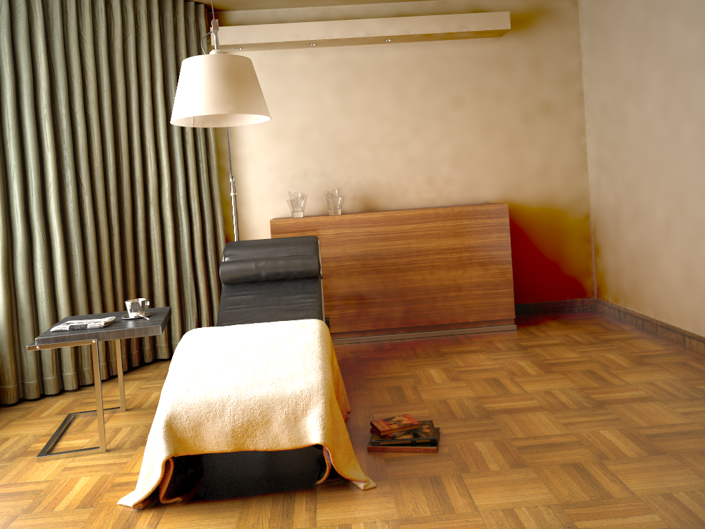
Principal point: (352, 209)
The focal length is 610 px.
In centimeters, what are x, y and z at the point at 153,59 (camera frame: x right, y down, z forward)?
(-133, -101, 407)

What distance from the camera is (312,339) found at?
241cm

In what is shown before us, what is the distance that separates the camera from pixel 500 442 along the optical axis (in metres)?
2.45

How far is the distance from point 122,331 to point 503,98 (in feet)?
10.8

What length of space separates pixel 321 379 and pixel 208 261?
7.54ft

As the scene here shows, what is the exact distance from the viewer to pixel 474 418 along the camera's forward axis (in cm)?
272

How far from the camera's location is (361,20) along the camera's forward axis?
14.4 feet

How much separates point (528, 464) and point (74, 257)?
8.98 feet

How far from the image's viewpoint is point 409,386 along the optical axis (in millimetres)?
3230

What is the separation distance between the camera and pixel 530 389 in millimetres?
3050

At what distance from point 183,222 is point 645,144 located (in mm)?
3097

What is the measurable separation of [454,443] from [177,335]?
7.54 ft

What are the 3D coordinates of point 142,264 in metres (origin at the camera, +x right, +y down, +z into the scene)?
(-1.38, 0.36, 4.00)

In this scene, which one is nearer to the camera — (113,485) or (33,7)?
(113,485)

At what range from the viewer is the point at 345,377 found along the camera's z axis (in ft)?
11.3

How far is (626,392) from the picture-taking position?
2.92 meters

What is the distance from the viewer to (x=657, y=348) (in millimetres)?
3605

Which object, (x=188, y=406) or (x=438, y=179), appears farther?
(x=438, y=179)

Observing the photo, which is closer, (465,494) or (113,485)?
(465,494)

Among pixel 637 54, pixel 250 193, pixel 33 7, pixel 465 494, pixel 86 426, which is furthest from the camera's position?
pixel 250 193

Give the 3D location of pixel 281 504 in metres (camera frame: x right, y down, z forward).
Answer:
(-0.24, 1.00, 2.07)

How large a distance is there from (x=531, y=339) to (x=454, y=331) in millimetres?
535

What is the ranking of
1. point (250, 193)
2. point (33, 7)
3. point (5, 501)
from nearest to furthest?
point (5, 501) < point (33, 7) < point (250, 193)
